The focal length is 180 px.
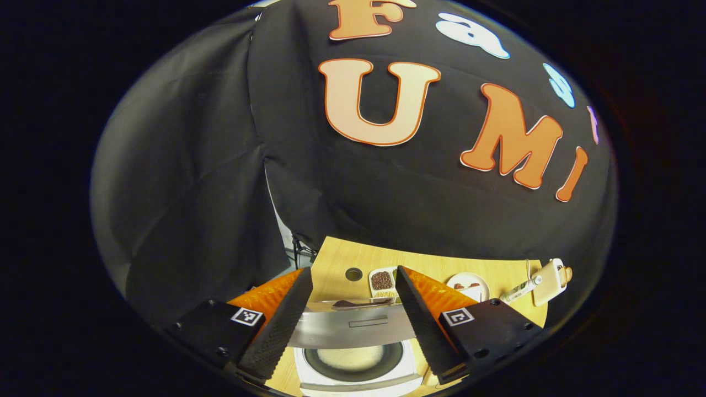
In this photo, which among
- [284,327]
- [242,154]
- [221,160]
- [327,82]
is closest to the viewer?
[284,327]

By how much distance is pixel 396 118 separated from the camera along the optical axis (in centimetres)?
42.9

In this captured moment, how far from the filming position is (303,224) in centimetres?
90.7

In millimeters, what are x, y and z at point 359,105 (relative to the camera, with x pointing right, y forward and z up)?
(17, 434, 310)

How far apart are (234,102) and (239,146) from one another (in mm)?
189

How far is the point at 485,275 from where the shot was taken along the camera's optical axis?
20.22 inches

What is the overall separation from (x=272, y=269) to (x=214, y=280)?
0.465 meters

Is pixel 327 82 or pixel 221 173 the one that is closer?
pixel 327 82

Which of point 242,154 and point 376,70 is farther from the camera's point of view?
point 242,154

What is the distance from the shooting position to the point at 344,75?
37.8 cm

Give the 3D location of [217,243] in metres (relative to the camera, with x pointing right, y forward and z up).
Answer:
(-0.494, 0.481, -0.173)

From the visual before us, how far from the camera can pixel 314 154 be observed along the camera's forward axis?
0.639 meters

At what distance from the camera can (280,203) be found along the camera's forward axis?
0.802 m

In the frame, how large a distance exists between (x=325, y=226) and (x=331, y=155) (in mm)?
474

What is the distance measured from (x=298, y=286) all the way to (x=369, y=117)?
0.491m

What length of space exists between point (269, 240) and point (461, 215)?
0.900m

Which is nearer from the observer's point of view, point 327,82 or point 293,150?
point 327,82

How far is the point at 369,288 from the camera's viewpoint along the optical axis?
1.653 ft

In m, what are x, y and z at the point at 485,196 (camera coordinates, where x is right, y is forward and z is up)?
(0.454, 0.485, 0.018)

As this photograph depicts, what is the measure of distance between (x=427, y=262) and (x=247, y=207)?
2.460ft

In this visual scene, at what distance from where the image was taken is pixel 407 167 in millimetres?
524

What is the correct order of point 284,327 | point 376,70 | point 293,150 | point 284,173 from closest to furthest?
1. point 284,327
2. point 376,70
3. point 293,150
4. point 284,173

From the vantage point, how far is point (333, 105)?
455 mm
